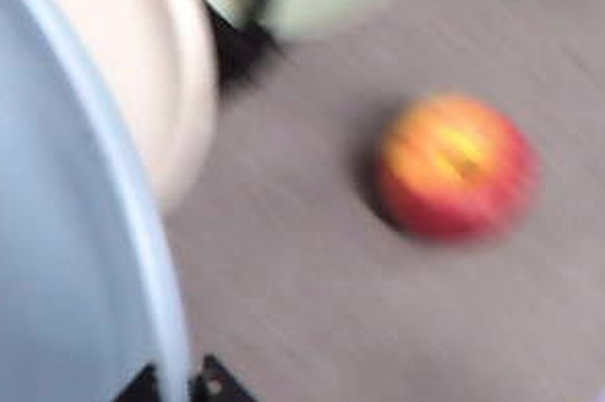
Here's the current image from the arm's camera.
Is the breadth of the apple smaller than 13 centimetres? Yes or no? yes
